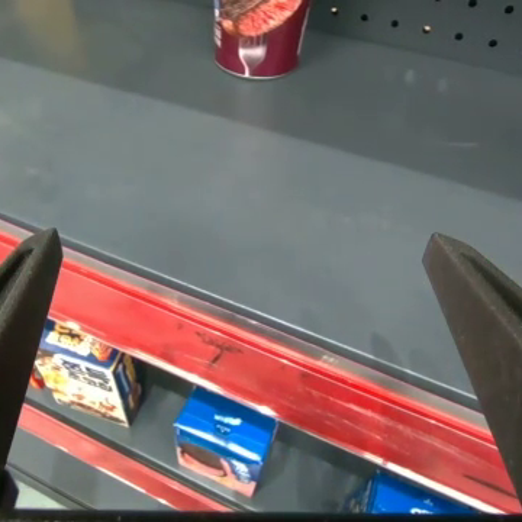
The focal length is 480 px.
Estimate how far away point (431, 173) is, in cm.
32.9
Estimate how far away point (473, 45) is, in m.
0.392
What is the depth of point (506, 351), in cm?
9.2
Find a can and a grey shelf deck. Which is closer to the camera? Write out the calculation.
Can: at (258, 23), depth ≈ 34.6 cm
Grey shelf deck: at (267, 190), depth ≈ 30.9 cm
Comparison: 30.9 < 34.6
Answer: grey shelf deck
